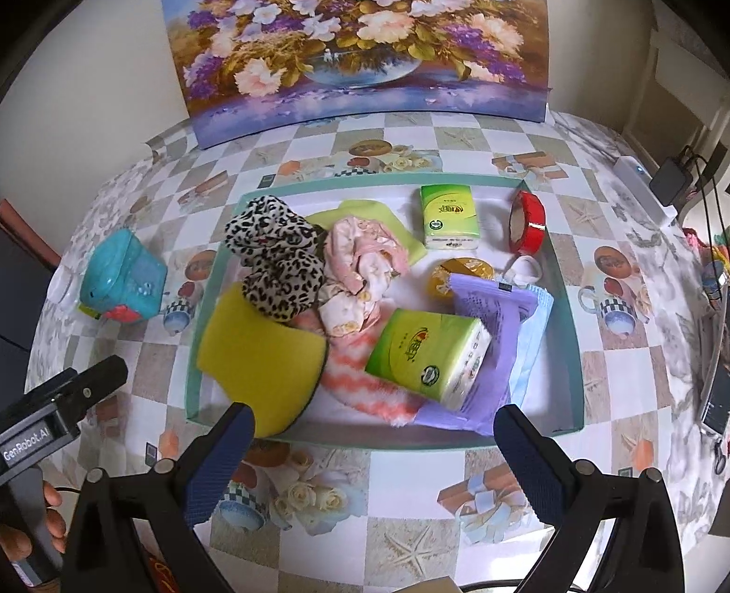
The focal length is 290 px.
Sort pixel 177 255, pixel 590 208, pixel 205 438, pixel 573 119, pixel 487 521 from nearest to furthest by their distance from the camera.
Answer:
pixel 205 438
pixel 487 521
pixel 590 208
pixel 177 255
pixel 573 119

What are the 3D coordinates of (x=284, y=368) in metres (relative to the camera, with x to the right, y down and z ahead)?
(-0.047, 0.041, 0.159)

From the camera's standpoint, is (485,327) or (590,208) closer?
(485,327)

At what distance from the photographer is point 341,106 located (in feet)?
1.23

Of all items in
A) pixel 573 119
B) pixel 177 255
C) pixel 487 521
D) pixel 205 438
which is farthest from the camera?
pixel 573 119

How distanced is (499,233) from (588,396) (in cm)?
16.6

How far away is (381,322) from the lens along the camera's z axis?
194 millimetres

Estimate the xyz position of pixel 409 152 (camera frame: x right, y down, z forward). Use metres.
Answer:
(0.053, -0.177, 0.318)

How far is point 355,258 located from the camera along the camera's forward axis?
19.0 centimetres

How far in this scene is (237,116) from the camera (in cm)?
38.4

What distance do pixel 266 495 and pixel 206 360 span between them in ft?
0.37

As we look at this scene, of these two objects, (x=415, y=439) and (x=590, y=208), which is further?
(x=590, y=208)

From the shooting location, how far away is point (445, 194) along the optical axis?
245 mm

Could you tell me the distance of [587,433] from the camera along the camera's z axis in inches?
6.17

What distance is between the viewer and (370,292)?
191 mm

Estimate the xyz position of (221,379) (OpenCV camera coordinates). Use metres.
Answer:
(-0.099, 0.055, 0.174)

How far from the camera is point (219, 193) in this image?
34.5cm

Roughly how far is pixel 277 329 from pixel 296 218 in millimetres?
83

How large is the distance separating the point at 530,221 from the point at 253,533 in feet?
1.07

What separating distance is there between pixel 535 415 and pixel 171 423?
1.032ft

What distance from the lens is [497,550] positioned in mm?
130

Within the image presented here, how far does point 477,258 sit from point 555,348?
102mm

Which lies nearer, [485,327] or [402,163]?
[485,327]
